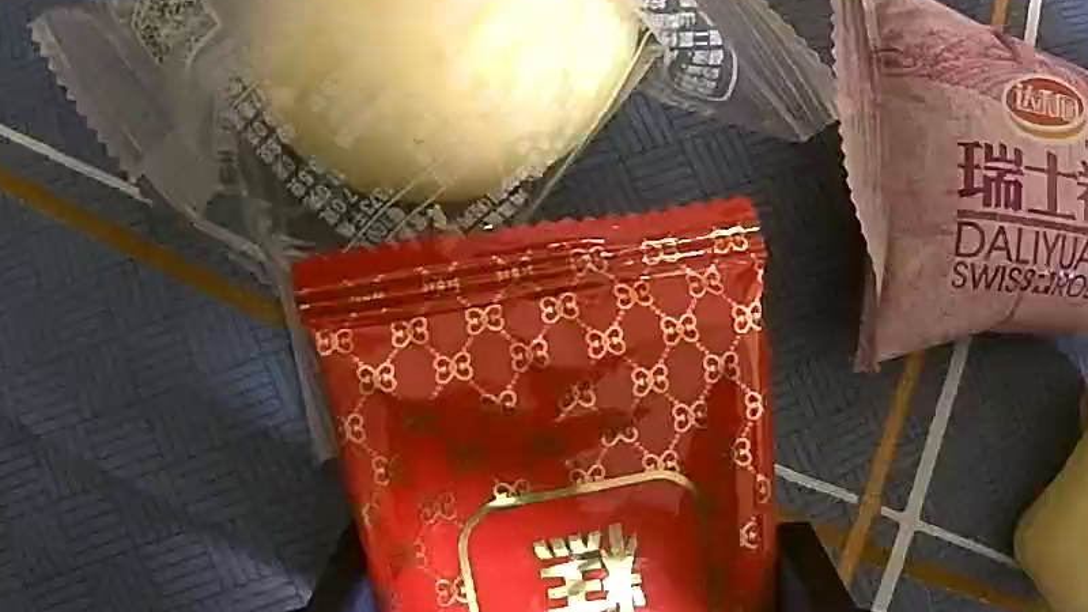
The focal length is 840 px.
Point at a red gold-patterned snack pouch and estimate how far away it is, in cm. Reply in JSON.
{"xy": [550, 397], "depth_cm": 10.4}
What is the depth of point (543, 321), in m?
0.104
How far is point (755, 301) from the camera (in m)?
0.108
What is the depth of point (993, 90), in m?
0.116
